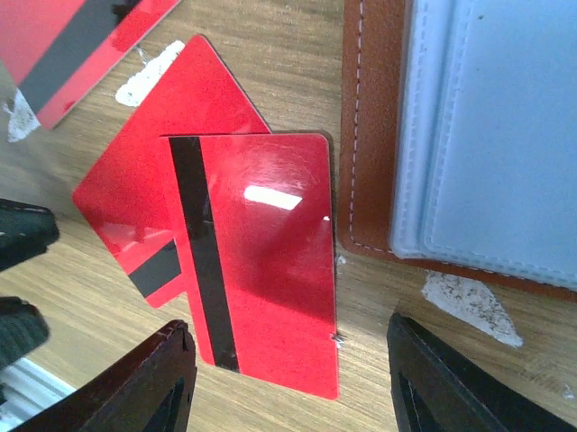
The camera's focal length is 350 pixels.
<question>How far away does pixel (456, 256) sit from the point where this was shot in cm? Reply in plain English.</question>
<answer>7.2 centimetres from the camera.</answer>
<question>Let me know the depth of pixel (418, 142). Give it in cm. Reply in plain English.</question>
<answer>Somewhere near 6.7 centimetres.</answer>
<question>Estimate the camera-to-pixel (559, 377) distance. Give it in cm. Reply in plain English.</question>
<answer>Pixel (559, 377) sits about 8.2 centimetres away.</answer>
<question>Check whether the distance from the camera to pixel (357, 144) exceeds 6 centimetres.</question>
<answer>yes</answer>
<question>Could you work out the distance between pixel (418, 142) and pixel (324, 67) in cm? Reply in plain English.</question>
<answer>Estimated: 2.8 centimetres.</answer>
